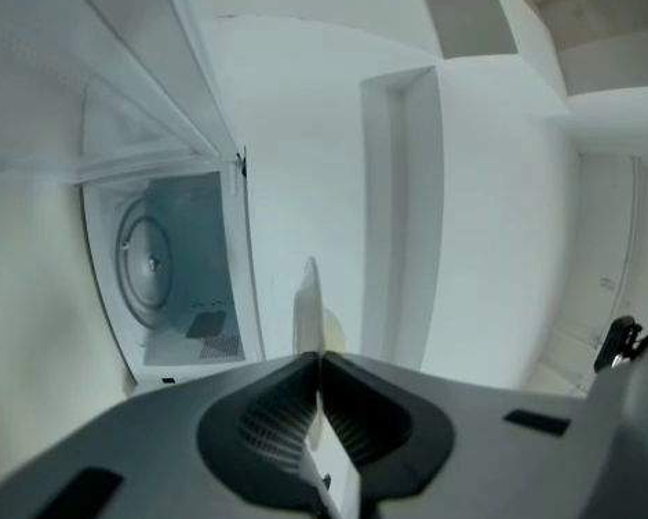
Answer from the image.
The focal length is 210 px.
[request] I want to know how far the round turntable at 148,264 is from the camera.
[reply] 0.304 m
[request] Nearer to camera: the spot at 233,330, or the spot at 395,258?
[reply] the spot at 233,330
[request] How much distance separates the camera from the spot at 179,316?
[reply] 0.369 m
[request] How much distance separates the camera from the spot at 477,131?
[reply] 0.446 m
[request] Give me the depth of the spot at 213,278.
[reply] 0.469 m
[request] How far off is the spot at 443,273 from whoever took this picture?
[reply] 0.524 m
[request] The spot at 283,343 closer than 1.4 m to the lens? (yes/no)
[reply] yes
